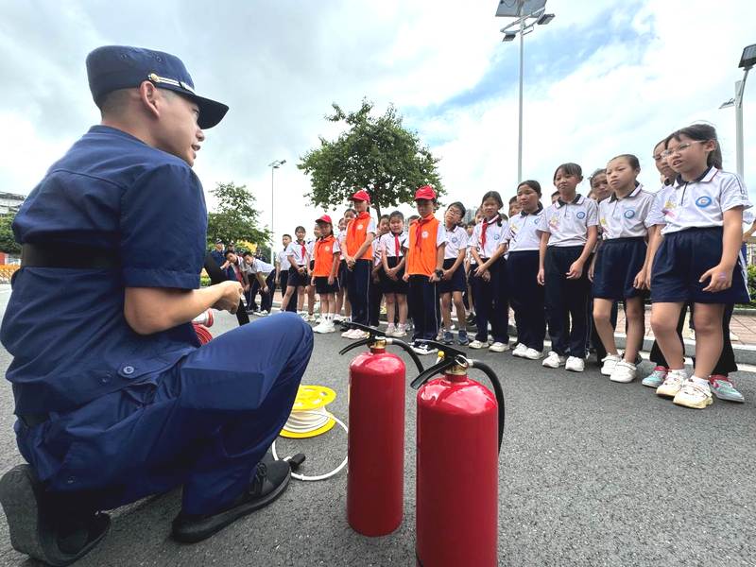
Operator: what is distance of the red fire extinguisher seen at (375, 435) to the camera
A. 97.7 cm
B. 46.8 cm
C. 22.5 cm
Robot: A
Operator: I'm trying to figure out how much farther back the firefighter's black shoe seen at (240, 506) is than the extinguisher black hose seen at (495, 392). Any idea?
A. 32.4 cm
B. 16.2 cm
C. 45.7 cm
D. 22.9 cm
Robot: B
Operator: How far is the spot at (234, 360) from me, looking through this camera?
A. 52.5 cm
B. 31.5 cm
C. 87.6 cm
D. 18.9 cm
Robot: C
Operator: Compute the norm of the vector from the red fire extinguisher seen at (375, 435) to the firefighter's black shoe seen at (240, 506).
A. 58.5 cm
B. 37.1 cm
C. 14.9 cm
D. 23.5 cm
Robot: B
